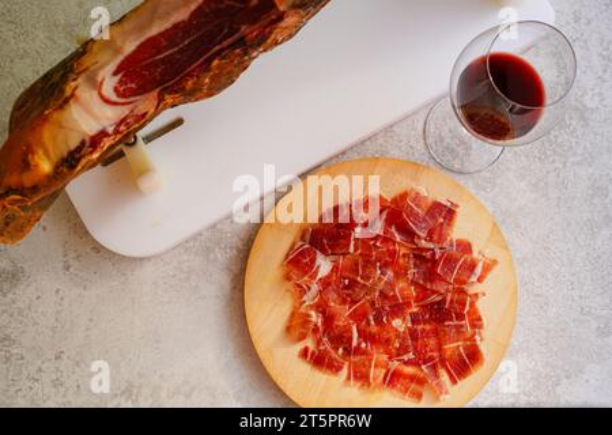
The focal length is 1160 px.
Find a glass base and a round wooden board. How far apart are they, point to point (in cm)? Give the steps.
Glass base: pixel (456, 143), depth ≈ 104.1 cm
Round wooden board: pixel (280, 294), depth ≈ 101.0 cm
Offset in the image plane ≈ 20.6 cm
Depth offset = 104.1 - 101.0 = 3.1 cm
Total distance = sqrt(offset in the image plane^2 + depth offset^2) = sqrt(20.6^2 + 3.1^2) = 20.8 cm
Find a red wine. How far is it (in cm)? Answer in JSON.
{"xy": [501, 97], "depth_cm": 91.8}
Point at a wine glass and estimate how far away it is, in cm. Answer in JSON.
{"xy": [502, 95], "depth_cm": 91.8}
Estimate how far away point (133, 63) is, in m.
0.84
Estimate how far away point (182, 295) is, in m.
1.03
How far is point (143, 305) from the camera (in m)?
1.02
